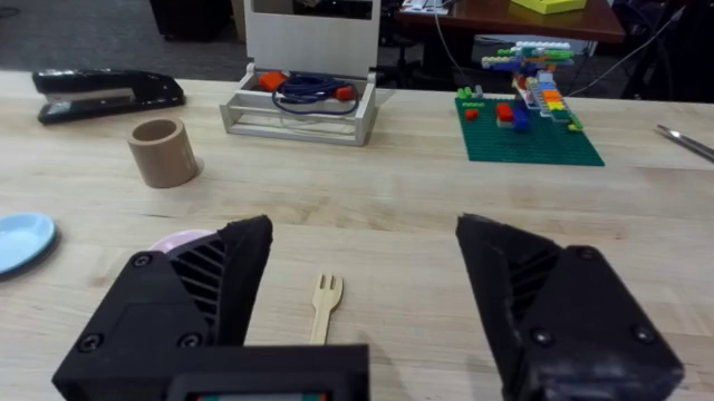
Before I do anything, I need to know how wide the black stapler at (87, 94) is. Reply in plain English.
roughly 2.4 in

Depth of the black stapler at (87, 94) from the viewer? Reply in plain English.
That's 21.6 in.

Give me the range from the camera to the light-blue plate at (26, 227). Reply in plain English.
Depth: 15.4 in.

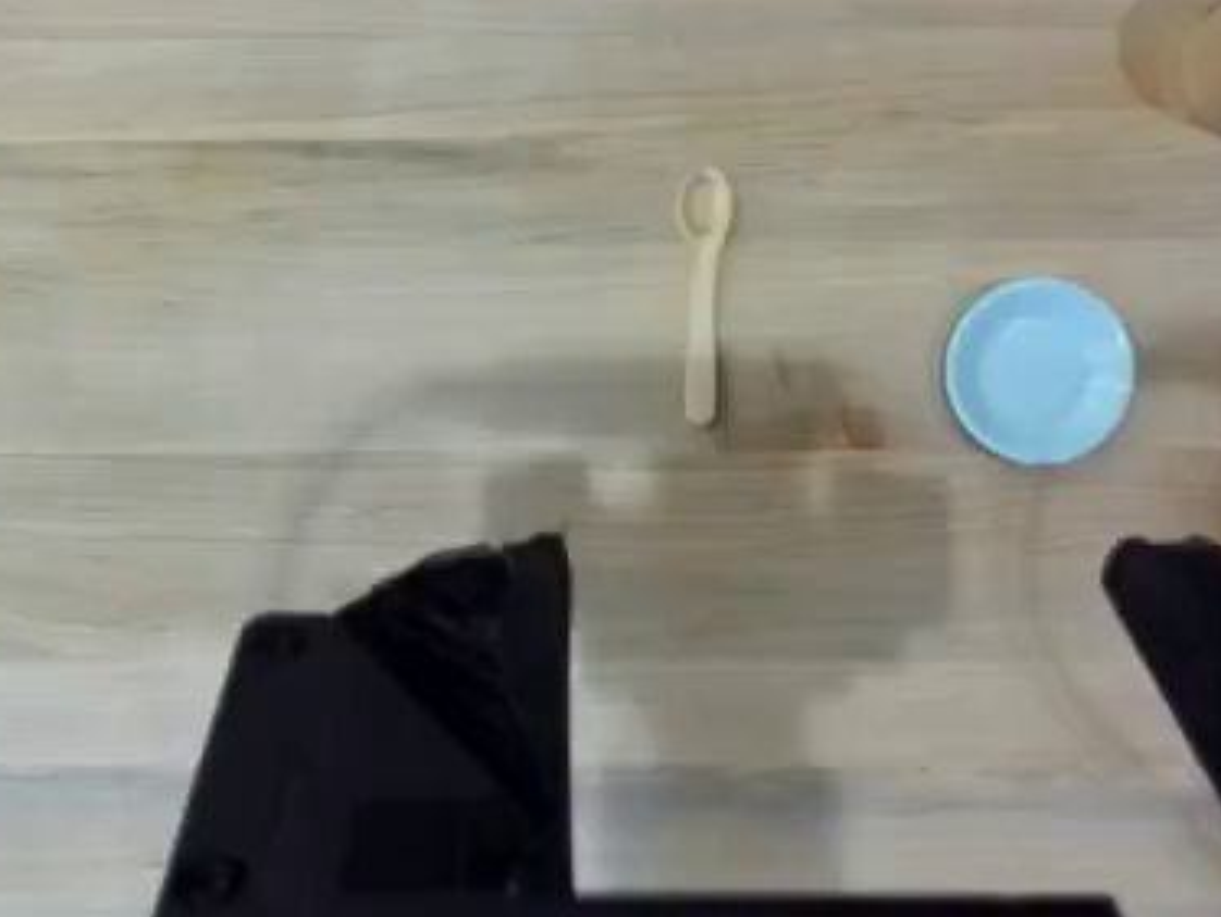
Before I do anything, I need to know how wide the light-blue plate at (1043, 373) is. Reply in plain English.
roughly 3.1 in

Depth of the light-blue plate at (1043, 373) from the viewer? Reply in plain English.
That's 20.0 in.

